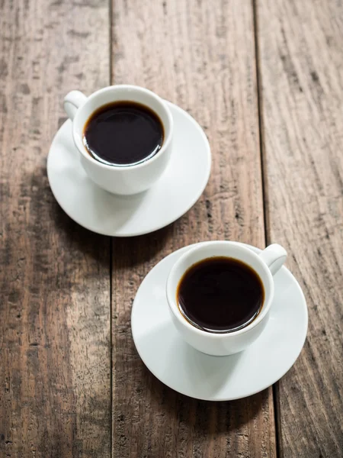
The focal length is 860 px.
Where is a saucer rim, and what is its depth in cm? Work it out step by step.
Location: (252, 391)
Edge pixels: (132, 330), (307, 326)
Size in pixels = √((307 − 132)² + (330 − 326)²) = 175 px
Physical size ≈ 12.4 cm
Distance from the camera = focal length × physical size ÷ size in pixels = 860 × 12.4 ÷ 175 = 60.9 cm
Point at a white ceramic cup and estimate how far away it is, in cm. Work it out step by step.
Location: (238, 336)
Edge pixels: (194, 346), (272, 244)
Size in pixels = √((272 − 194)² + (346 − 244)²) = 128 px
Physical size ≈ 8.5 cm
Distance from the camera = focal length × physical size ÷ size in pixels = 860 × 8.5 ÷ 128 = 57.1 cm
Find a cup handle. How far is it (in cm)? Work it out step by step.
Location: (274, 257)
Edge pixels: (273, 274), (274, 243)
Size in pixels = √((274 − 273)² + (274 − 243)²) = 31 px
Physical size ≈ 2.1 cm
Distance from the camera = focal length × physical size ÷ size in pixels = 860 × 2.1 ÷ 31 = 58.3 cm
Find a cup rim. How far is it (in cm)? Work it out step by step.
Location: (222, 334)
Edge pixels: (166, 288), (273, 295)
Size in pixels = √((273 − 166)² + (295 − 288)²) = 107 px
Physical size ≈ 7.0 cm
Distance from the camera = focal length × physical size ÷ size in pixels = 860 × 7.0 ÷ 107 = 56.3 cm
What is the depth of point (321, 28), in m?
0.728
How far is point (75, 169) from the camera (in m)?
0.661
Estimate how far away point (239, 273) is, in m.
0.592
